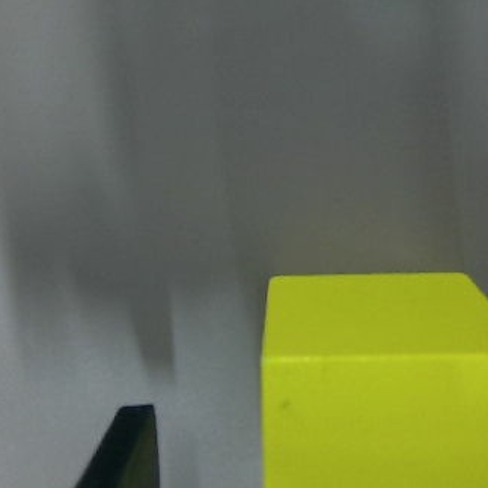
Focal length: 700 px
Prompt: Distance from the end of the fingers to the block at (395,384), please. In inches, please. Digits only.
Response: 1.4

